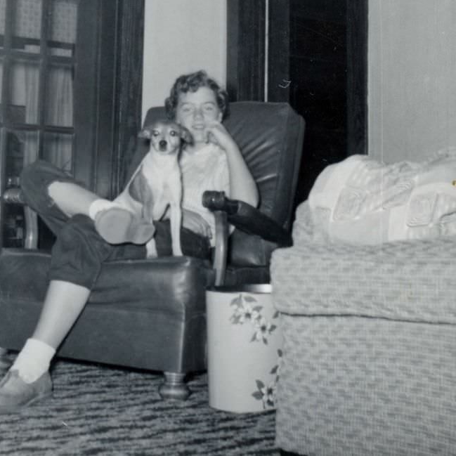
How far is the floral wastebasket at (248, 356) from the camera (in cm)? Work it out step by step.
Edge pixels: (245, 286), (249, 413)
Actual size ≈ 33.4 cm
Size in pixels = sqrt((249 - 245)^2 + (413 - 286)^2) = 127 px
Focal length ≈ 710 px
Distance = focal length * actual size / size in pixels = 710 * 33.4 / 127 = 186.7 cm
